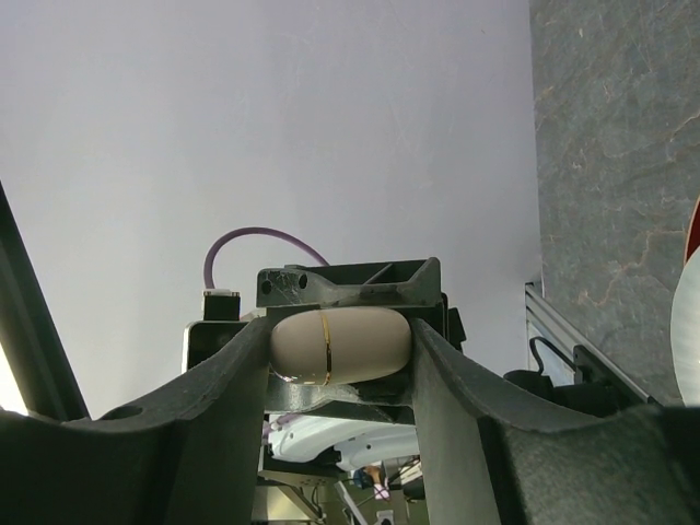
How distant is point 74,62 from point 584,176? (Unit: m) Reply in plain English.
Around 0.811 meters, point to point.

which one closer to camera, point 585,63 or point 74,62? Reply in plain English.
Point 585,63 is nearer.

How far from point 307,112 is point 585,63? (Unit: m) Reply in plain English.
About 0.417 meters apart.

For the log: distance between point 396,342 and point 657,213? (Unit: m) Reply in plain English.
It comes to 0.379 meters.

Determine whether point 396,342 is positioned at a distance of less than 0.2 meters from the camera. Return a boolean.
True

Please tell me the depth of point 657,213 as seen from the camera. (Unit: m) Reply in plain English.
Depth: 0.386 meters.

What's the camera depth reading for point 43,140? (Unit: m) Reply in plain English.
It's about 0.755 meters away.

